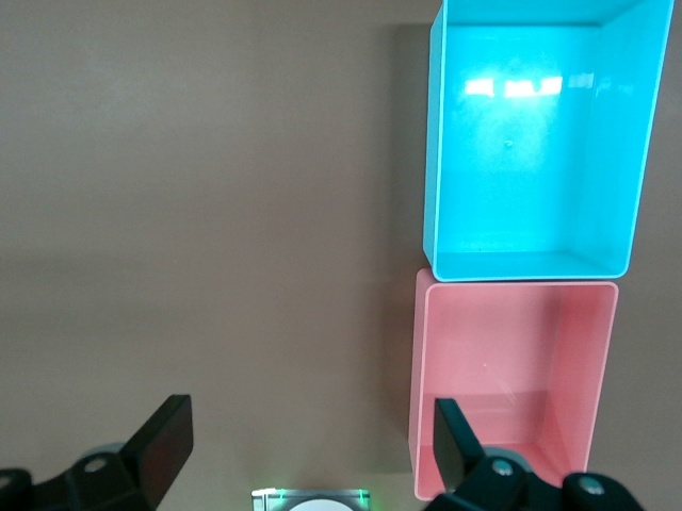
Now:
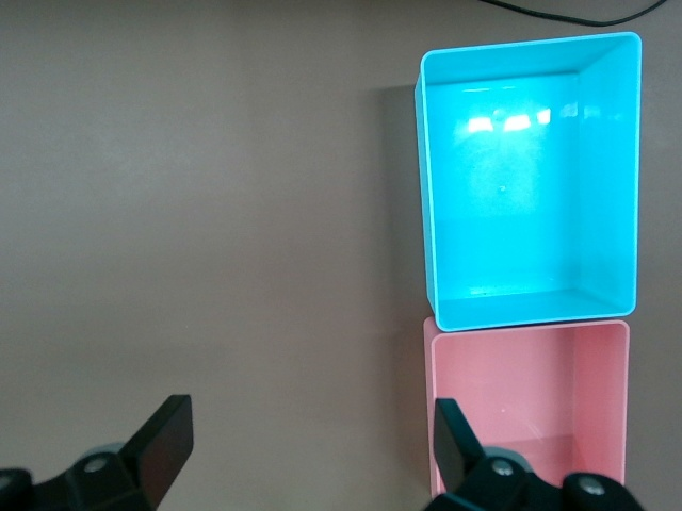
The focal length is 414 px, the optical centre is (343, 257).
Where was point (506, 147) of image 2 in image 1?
[518, 100]
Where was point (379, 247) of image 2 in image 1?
[380, 194]
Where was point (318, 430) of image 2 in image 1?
[303, 373]
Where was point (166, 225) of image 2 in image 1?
[158, 153]
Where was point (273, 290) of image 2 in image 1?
[267, 230]
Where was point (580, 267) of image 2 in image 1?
[575, 230]
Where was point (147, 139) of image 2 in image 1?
[141, 57]
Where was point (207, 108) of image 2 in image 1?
[208, 27]
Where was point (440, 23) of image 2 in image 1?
out of view
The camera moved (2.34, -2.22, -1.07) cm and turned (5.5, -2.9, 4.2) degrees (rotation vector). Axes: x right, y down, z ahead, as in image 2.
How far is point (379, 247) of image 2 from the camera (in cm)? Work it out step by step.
In image 1: (380, 194)
Lens distortion: small
Corrected for the turn = (380, 194) rotated by (-5.5, 2.9, -4.2) degrees = (397, 231)
Disparity in x = 397 − 379 = 18 px
Pixels from centre = 397 − 343 = 54 px
Depth = (focal length × move right − pixels from centre × move ahead) / disparity = (414 × 2.34 − 54 × (-1.07)) / 18 = (968.76 − (-57.78)) / 18 = 1026.54 / 18 = 57.0 cm
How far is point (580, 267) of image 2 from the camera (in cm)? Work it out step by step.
In image 1: (575, 230)
Lens distortion: small
Corrected for the turn = (575, 230) rotated by (-5.5, 2.9, -4.2) degrees = (601, 251)
Disparity in x = 601 − 580 = 21 px
Pixels from centre = 601 − 343 = 258 px
Depth = (focal length × move right − pixels from centre × move ahead) / disparity = (414 × 2.34 − 258 × (-1.07)) / 21 = (968.76 − (-276.06)) / 21 = 1244.82 / 21 = 59.3 cm
